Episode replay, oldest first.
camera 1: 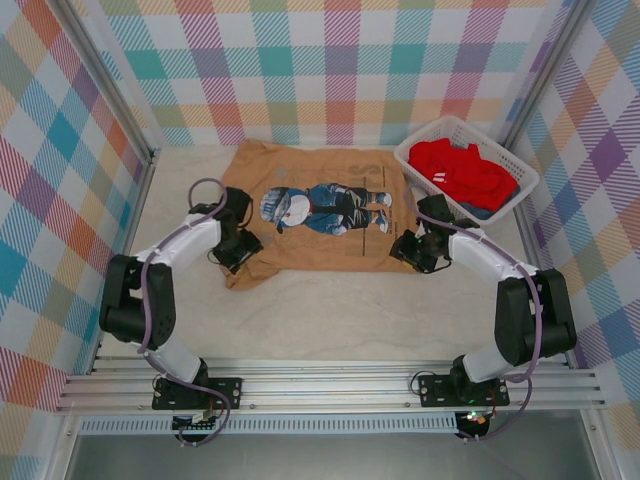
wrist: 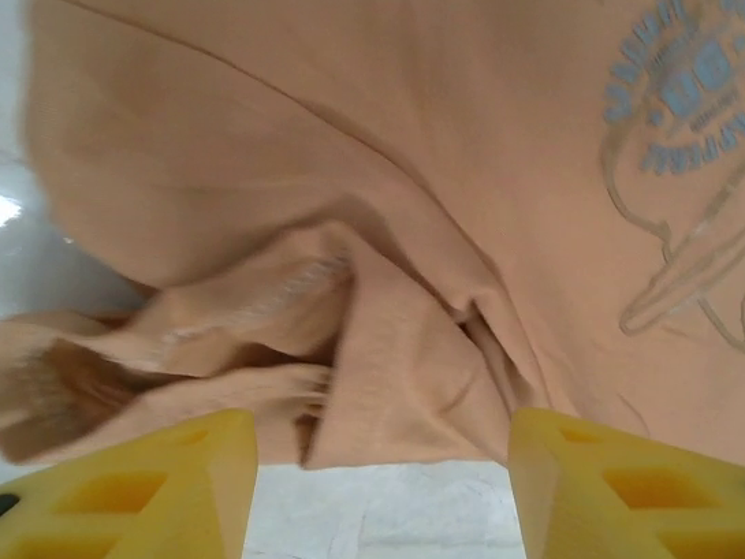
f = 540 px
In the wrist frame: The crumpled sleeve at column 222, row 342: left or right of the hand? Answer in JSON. {"result": "left"}
